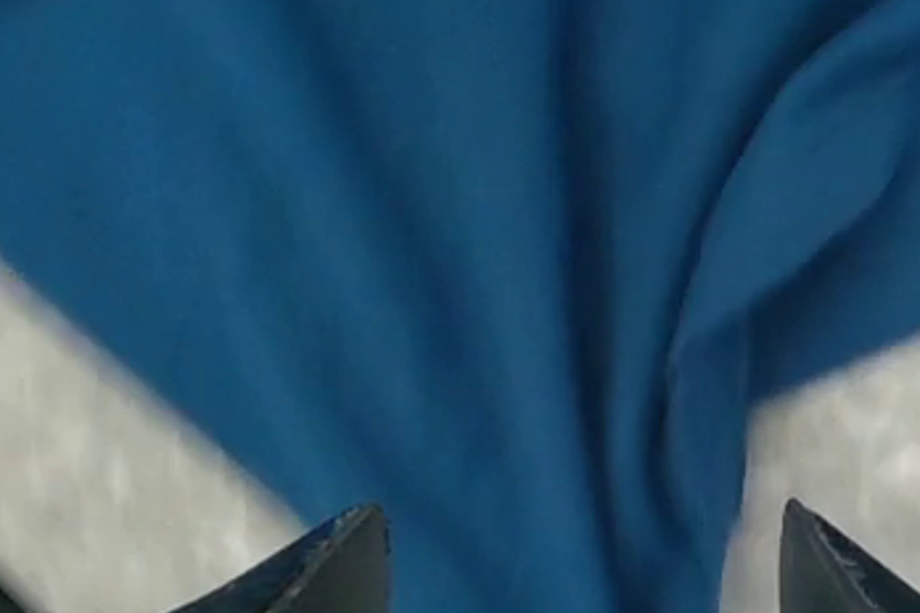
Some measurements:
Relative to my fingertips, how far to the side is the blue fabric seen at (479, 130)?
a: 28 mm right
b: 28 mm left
b
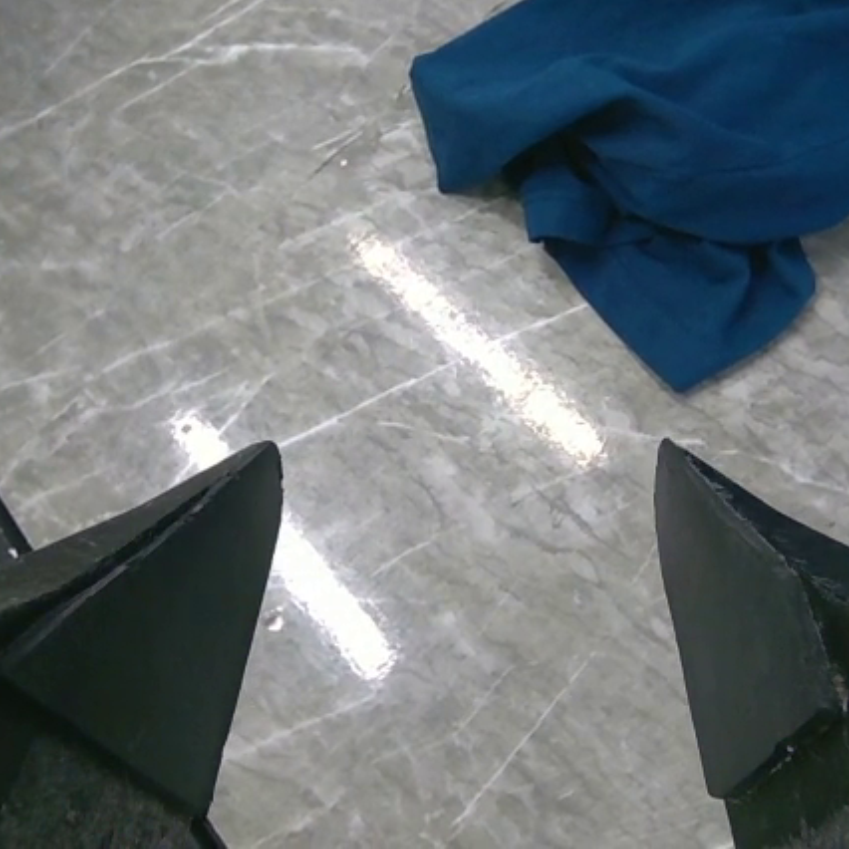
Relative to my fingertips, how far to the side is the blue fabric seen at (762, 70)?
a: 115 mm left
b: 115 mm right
b
